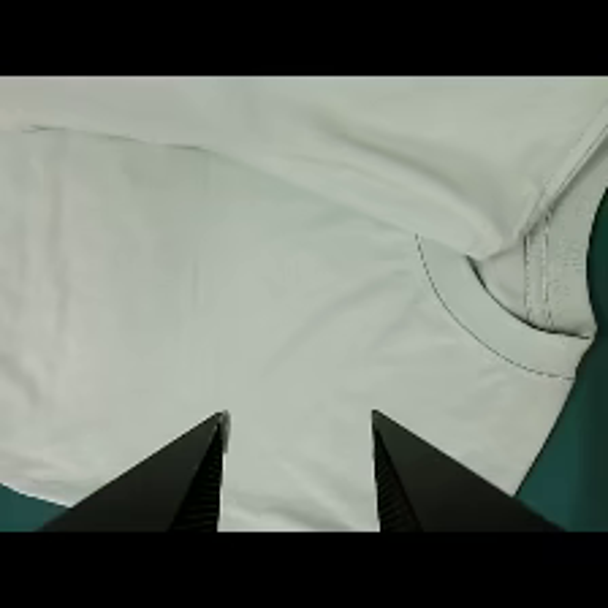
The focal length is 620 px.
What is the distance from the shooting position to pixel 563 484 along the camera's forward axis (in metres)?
0.315

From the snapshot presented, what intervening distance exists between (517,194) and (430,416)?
119 mm

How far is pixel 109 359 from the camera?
1.219 ft

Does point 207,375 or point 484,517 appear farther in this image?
point 207,375

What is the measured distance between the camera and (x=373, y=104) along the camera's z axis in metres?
0.308

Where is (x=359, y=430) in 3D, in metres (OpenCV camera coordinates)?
(0.052, 0.050, 0.339)

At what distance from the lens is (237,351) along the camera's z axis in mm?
348

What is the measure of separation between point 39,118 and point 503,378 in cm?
29.2

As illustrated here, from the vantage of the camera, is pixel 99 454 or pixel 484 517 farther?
pixel 99 454

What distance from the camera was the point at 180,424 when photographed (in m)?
0.367

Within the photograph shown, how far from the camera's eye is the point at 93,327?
0.369 m

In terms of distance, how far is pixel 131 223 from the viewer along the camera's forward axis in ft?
1.153

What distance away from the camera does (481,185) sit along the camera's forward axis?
0.301 metres

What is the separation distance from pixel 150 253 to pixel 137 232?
0.014 metres

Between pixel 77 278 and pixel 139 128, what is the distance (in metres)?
0.093

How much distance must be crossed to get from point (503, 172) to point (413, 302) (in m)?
0.075

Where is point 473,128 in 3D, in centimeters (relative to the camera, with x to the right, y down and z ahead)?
(10.0, -10.0, 29.9)

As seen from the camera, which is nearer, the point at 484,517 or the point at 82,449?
the point at 484,517

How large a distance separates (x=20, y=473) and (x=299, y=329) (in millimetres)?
211

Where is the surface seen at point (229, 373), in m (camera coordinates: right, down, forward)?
(-0.020, 0.020, 0.352)

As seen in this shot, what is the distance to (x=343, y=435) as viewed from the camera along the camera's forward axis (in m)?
0.342
